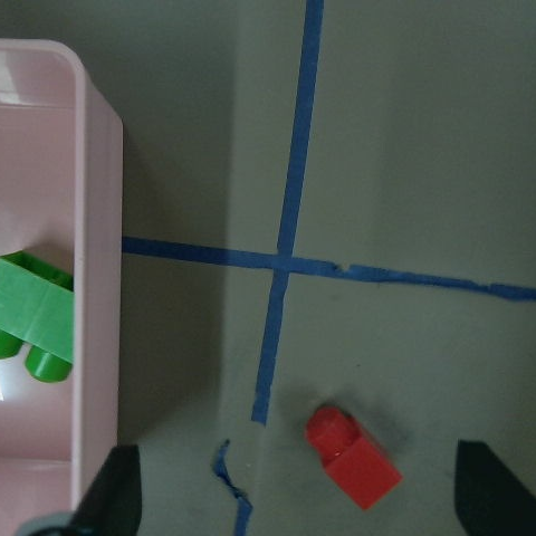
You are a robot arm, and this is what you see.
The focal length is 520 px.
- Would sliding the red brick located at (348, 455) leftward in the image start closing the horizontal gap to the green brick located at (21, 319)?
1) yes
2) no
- 1)
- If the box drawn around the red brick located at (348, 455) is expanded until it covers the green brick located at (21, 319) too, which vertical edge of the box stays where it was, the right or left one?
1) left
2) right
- 2)
